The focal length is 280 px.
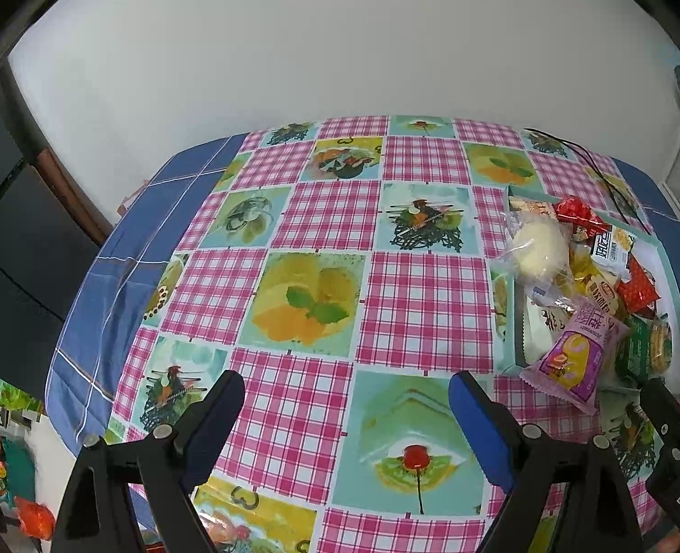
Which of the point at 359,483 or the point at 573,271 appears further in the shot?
the point at 573,271

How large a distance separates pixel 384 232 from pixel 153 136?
0.78m

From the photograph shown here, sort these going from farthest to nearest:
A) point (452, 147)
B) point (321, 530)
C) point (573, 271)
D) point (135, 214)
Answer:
point (135, 214)
point (452, 147)
point (573, 271)
point (321, 530)

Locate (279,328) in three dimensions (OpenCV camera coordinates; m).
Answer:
(-0.059, 0.050, 0.263)

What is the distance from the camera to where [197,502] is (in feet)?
0.54

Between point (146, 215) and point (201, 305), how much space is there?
1.072ft

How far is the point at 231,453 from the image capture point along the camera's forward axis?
7.59 inches

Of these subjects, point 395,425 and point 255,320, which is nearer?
point 395,425

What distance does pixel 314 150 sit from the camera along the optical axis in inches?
17.14

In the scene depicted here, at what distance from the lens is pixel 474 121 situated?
1.395 feet

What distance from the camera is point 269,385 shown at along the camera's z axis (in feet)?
0.75

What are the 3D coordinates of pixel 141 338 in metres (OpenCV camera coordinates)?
(-0.259, 0.075, 0.288)

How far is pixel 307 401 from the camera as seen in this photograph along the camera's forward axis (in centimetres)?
21.4

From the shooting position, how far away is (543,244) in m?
0.18

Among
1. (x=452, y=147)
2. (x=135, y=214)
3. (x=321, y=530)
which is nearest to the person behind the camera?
(x=321, y=530)

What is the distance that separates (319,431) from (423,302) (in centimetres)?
14.9

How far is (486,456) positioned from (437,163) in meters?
0.38

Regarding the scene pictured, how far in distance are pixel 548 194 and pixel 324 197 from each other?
0.32m

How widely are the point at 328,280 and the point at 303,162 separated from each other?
9.27 inches

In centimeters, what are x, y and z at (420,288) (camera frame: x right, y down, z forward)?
(7.8, 1.1, 26.2)

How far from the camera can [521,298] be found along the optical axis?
0.20 m

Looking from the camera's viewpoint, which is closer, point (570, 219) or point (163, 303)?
point (570, 219)

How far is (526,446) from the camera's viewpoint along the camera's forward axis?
56 millimetres
